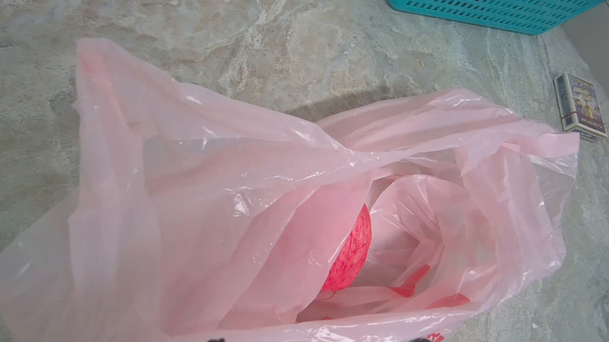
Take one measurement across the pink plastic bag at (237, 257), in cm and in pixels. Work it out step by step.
Actual size ≈ 31.7 cm
Opposite edges: (29, 228), (510, 296)
Size in pixels = √((510 - 29)² + (296 - 228)²) = 486 px
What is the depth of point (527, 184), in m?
0.215
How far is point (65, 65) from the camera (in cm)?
24.3
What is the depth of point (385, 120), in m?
0.217
